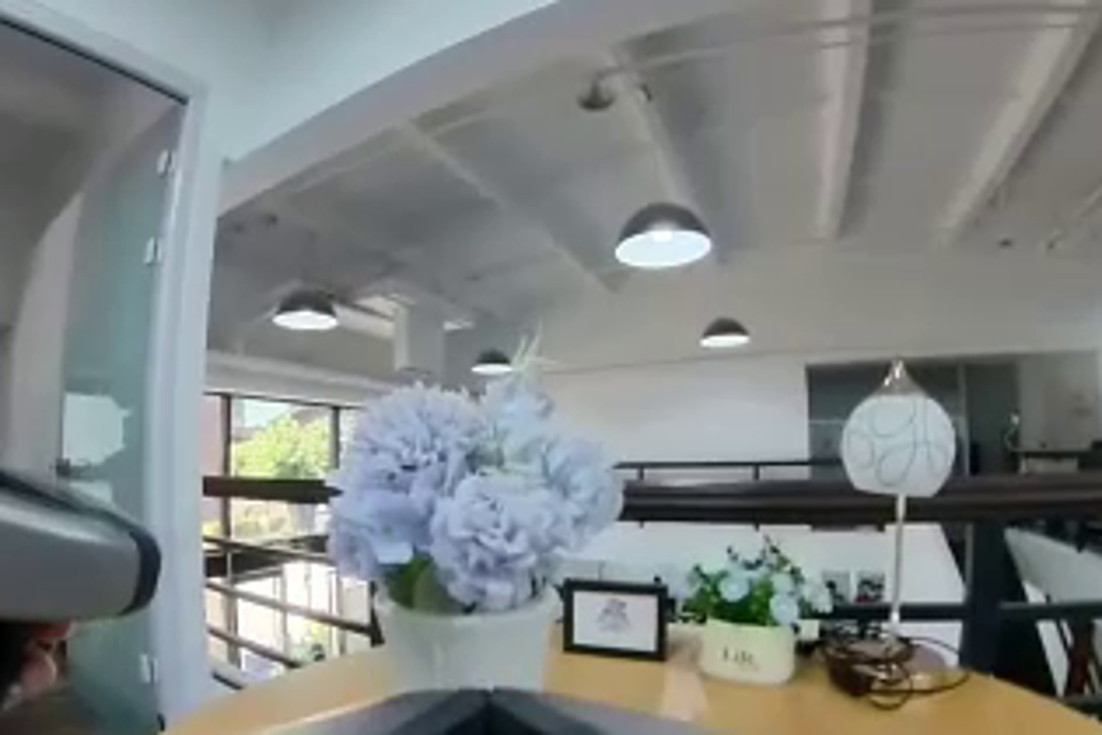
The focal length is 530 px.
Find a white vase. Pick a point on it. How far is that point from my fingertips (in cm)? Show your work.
Where the fingertips would meet: at (453, 684), depth: about 10.7 cm
White vase: at (463, 638), depth: about 18.7 cm
Ahead = object depth - fingertip depth = 18.7 - 10.7 = 8.0 cm
Right of the fingertips: about -0.1 cm
Down from the fingertips: about 2.2 cm
Distance = sqrt(ahead^2 + right^2 + down^2) = sqrt(8.0^2 + (-0.1)^2 + 2.2^2) = 8.3 cm
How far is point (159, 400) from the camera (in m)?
1.451
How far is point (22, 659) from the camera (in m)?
0.121
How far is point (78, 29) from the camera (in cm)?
111.0
